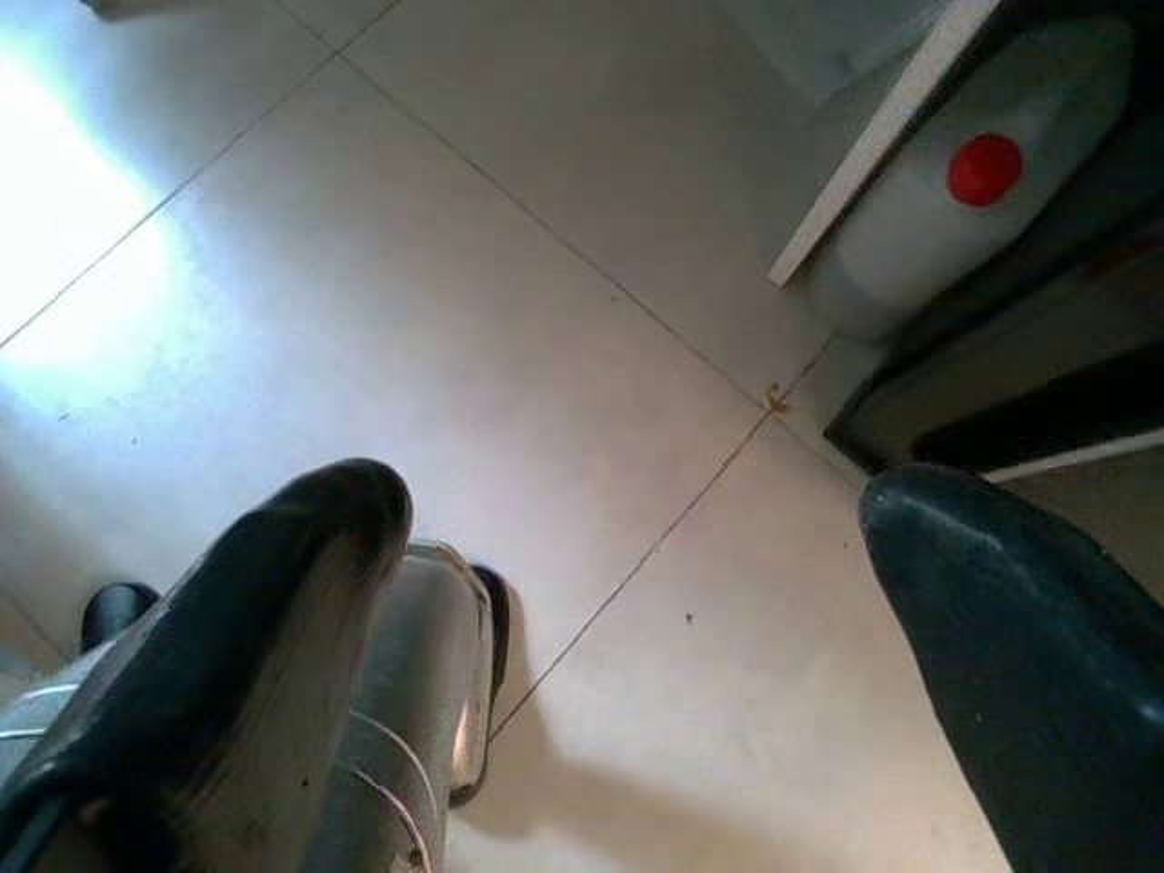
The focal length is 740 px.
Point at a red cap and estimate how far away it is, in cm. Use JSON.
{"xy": [983, 168], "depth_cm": 49.0}
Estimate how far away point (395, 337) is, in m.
0.693
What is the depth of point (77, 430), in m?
0.660
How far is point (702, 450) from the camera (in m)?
0.702
